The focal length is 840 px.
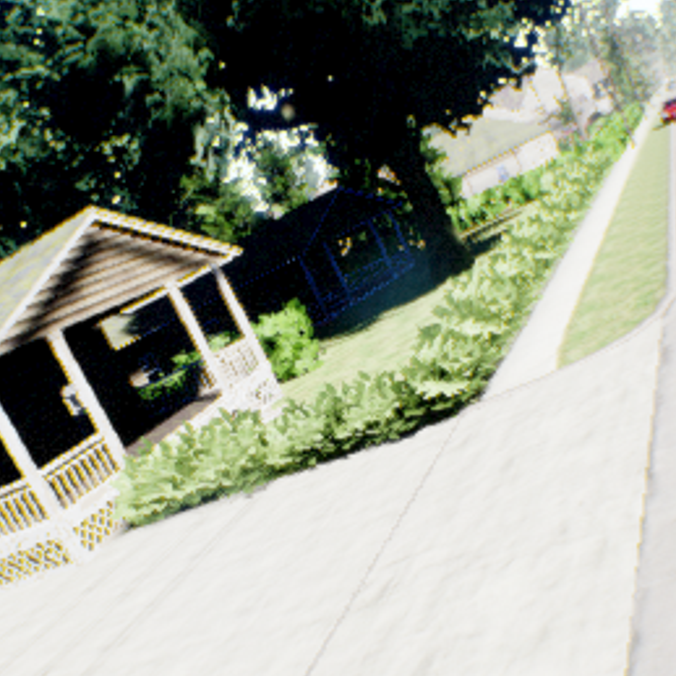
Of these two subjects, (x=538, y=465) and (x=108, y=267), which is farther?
(x=108, y=267)

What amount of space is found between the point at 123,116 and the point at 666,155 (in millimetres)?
25383

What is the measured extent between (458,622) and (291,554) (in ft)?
14.5

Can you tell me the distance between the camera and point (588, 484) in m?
9.01

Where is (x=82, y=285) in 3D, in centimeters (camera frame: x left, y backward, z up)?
(601, -1966, 115)

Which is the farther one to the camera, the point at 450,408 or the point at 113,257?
the point at 113,257

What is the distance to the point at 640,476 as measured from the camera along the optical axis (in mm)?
8657

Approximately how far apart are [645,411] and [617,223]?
1750 cm

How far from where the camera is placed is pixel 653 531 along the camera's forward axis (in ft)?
24.5

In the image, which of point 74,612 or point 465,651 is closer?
point 465,651

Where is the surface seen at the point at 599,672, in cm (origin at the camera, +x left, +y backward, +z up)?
(-189, -589, -243)

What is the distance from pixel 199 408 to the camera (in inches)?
931

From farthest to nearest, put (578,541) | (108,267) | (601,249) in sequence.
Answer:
(601,249)
(108,267)
(578,541)

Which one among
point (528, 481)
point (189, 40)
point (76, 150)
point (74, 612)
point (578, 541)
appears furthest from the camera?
point (76, 150)

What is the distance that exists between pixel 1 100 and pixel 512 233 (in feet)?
110

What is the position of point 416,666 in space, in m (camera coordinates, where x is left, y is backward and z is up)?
(-0.68, -7.01, -2.86)

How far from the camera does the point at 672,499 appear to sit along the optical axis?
789 centimetres

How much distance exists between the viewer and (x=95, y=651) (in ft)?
37.2

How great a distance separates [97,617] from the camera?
12.8 meters

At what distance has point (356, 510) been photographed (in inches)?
472

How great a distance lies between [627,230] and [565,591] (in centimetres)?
1886

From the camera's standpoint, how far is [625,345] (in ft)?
44.4

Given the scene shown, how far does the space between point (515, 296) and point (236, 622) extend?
1071cm
